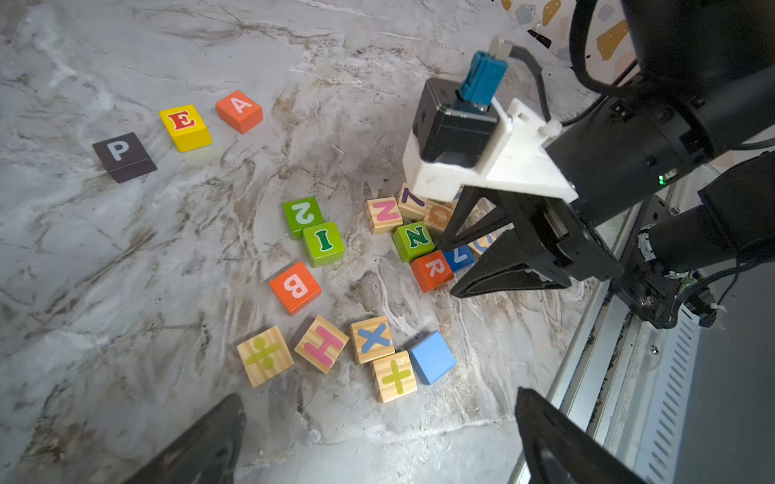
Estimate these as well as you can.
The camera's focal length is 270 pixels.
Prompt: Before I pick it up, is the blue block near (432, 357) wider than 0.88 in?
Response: yep

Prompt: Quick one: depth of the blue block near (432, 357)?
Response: 0.22 m or so.

